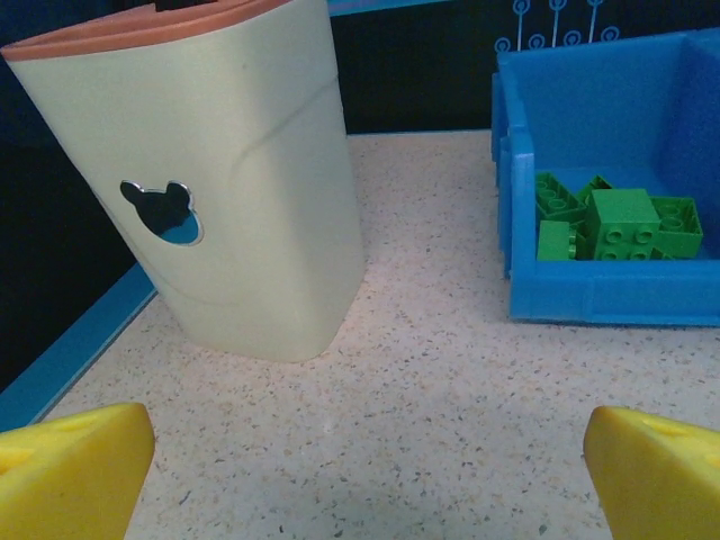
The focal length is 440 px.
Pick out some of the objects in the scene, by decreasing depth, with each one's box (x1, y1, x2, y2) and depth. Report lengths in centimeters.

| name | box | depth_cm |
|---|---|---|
| blue plastic bin | [492, 28, 720, 326] | 37.0 |
| green toy brick | [577, 176, 614, 205] | 34.6 |
| green toy brick | [536, 172, 587, 223] | 34.3 |
| green toy brick | [575, 224, 593, 260] | 29.7 |
| green toy brick | [537, 220, 576, 261] | 29.0 |
| green toy brick | [650, 197, 703, 259] | 28.5 |
| green toy brick | [585, 189, 660, 261] | 25.7 |
| white trash can | [1, 0, 364, 361] | 19.4 |

